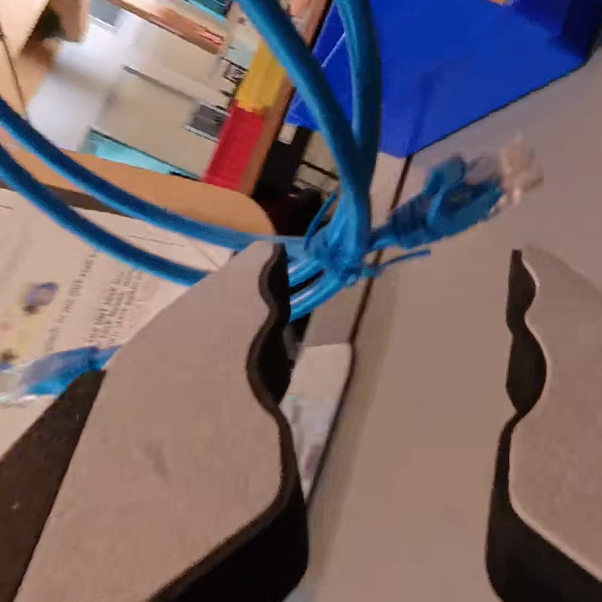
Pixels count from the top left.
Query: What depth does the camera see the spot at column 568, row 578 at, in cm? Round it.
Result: around 6 centimetres
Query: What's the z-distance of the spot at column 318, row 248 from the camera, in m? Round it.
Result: around 0.15 metres
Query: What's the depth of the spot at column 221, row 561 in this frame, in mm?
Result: around 68 millimetres
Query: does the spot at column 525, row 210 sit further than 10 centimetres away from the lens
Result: yes
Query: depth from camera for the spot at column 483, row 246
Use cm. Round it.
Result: around 31 centimetres
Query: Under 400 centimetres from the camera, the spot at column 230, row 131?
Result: yes
